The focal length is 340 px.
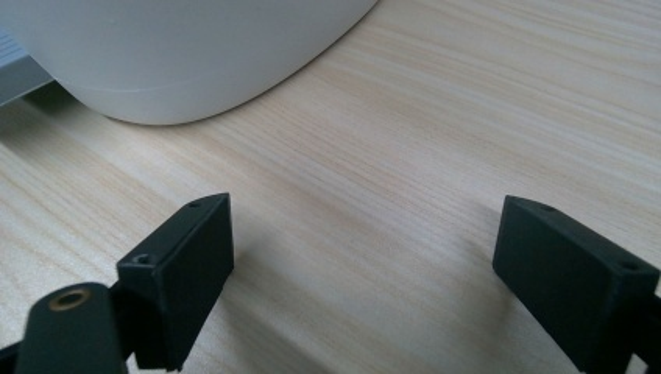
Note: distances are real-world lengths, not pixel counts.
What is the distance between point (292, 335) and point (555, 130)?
0.117 metres

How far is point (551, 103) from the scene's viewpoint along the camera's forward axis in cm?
13.1

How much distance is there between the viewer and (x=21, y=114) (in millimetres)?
129

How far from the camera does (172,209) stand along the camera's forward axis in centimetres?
10.9

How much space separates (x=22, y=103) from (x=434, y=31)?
0.568 ft

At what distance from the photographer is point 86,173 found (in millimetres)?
116

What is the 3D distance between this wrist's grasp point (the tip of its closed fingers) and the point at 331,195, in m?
0.010

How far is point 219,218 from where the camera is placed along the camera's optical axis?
0.261 feet

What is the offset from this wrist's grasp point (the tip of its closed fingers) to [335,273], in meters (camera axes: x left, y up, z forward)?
(0.007, -0.017, -0.013)

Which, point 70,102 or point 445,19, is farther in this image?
point 445,19

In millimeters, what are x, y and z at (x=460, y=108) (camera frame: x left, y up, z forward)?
(-51, 31, 130)

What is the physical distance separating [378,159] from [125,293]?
85 millimetres

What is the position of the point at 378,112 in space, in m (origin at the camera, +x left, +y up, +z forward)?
(-0.019, 0.029, 0.129)

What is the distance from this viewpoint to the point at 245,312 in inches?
3.69

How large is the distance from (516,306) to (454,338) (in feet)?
0.068

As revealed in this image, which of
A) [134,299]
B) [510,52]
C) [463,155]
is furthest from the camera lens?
[510,52]

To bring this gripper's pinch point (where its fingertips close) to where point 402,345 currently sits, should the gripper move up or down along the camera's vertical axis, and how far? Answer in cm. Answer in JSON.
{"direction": "down", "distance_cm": 3.4}

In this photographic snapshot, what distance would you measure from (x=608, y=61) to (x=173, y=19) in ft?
0.554

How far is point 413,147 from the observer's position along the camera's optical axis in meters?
0.121

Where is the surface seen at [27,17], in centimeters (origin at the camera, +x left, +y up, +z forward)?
(7.6, 4.3, 8.5)

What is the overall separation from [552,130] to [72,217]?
170 millimetres

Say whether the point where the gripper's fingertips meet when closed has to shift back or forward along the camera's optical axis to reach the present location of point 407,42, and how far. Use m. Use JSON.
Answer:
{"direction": "forward", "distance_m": 0.036}

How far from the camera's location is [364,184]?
0.373ft

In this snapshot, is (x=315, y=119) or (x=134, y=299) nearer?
(x=134, y=299)

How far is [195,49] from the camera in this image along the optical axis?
0.327ft

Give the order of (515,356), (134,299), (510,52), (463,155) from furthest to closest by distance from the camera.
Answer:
(510,52) → (463,155) → (515,356) → (134,299)
